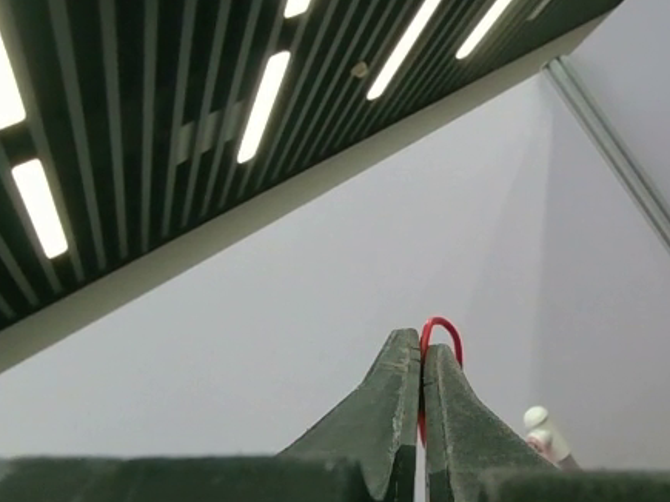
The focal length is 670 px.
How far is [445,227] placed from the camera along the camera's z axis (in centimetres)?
90.8

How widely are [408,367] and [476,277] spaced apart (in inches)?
31.42

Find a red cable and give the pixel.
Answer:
[441,327]

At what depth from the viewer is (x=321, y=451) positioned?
82mm

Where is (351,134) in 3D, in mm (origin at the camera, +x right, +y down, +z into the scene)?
(134, -809, 4705)

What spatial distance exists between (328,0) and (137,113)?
956 millimetres

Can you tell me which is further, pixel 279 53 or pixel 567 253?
pixel 279 53

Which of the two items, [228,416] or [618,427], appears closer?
[228,416]

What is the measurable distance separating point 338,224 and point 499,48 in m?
4.30

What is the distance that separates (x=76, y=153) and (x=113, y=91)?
0.40 metres

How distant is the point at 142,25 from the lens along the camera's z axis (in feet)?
7.84

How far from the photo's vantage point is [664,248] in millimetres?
997

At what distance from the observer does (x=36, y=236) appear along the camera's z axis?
327.7 cm

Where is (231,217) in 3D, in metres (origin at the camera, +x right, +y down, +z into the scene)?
(-0.655, -0.213, 4.492)

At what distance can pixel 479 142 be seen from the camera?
3.166 ft

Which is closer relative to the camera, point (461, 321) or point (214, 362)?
point (214, 362)

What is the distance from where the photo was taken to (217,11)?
2576 mm

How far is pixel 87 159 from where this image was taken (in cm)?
296.7
